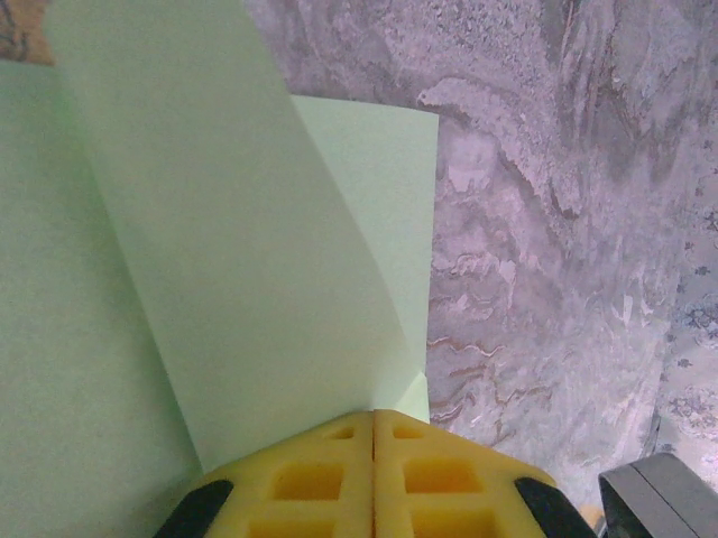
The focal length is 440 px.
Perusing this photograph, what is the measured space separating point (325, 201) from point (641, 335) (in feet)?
1.179

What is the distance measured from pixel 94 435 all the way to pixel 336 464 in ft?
0.113

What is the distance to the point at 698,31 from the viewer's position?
31.2cm

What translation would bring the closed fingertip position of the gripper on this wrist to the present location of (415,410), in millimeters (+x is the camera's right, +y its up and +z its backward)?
(11, 0, -15)

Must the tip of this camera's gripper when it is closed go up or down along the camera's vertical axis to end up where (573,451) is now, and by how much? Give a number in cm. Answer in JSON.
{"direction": "down", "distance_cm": 6.8}

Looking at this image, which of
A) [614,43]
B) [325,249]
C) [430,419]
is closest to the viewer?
[325,249]

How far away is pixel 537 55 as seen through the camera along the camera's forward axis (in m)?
0.131

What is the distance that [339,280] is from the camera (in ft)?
0.264

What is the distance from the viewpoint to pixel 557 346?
0.191 m

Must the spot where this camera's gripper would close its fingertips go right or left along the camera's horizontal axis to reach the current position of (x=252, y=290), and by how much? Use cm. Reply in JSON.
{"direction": "left", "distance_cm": 1.9}

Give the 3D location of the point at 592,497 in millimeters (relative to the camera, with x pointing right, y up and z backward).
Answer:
(164, -163, -312)

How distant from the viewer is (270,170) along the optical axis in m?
0.066

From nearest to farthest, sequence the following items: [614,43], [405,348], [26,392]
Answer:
[26,392]
[405,348]
[614,43]

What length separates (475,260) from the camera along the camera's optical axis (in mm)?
123

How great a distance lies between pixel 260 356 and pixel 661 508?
0.121 metres

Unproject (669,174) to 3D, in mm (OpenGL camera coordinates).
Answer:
(225, 71, -322)

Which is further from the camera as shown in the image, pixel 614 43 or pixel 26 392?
pixel 614 43

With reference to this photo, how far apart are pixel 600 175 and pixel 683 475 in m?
0.125

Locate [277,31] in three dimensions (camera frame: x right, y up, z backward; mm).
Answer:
(-13, 36, -66)

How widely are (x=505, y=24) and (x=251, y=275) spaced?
3.83 inches

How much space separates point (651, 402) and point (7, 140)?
1.840 feet

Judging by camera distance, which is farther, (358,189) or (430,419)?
(430,419)

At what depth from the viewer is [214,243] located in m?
0.062

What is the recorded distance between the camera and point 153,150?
54 mm

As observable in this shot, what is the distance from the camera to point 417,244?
10.0 cm

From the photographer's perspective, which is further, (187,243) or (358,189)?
(358,189)

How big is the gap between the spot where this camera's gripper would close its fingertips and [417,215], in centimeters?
4.8
